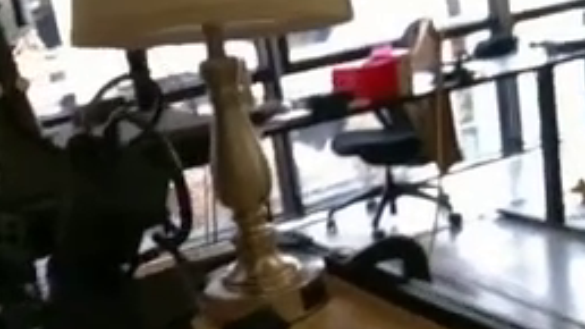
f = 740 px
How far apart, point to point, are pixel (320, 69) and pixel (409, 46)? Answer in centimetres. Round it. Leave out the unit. 108
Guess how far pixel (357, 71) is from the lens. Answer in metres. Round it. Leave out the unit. 2.70
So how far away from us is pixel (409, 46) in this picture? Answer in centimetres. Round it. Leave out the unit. 303
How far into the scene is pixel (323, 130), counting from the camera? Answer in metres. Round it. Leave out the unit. 3.87
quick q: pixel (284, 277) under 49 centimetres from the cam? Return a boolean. false
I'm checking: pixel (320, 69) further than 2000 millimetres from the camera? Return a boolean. true
